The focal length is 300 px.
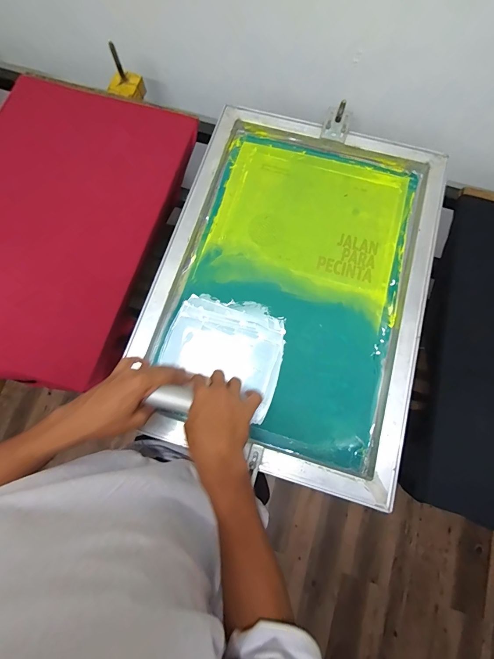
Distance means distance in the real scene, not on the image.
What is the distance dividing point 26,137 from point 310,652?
0.941 m

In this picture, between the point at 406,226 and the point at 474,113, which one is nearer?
the point at 406,226

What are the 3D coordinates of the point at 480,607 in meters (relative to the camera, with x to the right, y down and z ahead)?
(0.904, 1.078, 1.162)

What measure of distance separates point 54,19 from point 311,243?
106.3 cm

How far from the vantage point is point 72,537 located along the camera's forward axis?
23.2 centimetres

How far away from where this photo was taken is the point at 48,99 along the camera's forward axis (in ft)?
2.116

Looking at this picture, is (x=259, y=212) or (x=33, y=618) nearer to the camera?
(x=33, y=618)

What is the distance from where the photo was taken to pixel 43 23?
877 mm

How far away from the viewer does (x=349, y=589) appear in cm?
123.5

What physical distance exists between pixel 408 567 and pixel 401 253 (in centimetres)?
130.8

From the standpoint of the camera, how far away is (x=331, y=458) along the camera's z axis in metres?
0.485

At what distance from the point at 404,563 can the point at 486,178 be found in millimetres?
1398

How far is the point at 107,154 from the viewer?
66.8 cm

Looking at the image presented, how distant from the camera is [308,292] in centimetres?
55.0

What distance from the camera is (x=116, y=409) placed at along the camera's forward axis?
34.9cm

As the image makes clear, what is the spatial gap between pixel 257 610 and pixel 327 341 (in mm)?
371

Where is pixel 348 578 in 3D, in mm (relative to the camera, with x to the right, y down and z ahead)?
(395, 974, 1172)

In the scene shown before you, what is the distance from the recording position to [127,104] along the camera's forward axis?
25.71 inches

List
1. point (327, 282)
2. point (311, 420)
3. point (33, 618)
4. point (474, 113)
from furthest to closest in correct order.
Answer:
point (474, 113)
point (327, 282)
point (311, 420)
point (33, 618)

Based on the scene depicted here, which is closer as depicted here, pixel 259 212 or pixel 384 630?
pixel 259 212

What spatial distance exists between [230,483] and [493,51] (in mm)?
1053

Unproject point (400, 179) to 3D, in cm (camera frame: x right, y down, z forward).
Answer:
(31.5, -30.8, 61.5)

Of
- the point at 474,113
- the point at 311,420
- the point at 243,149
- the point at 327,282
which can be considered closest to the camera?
the point at 311,420
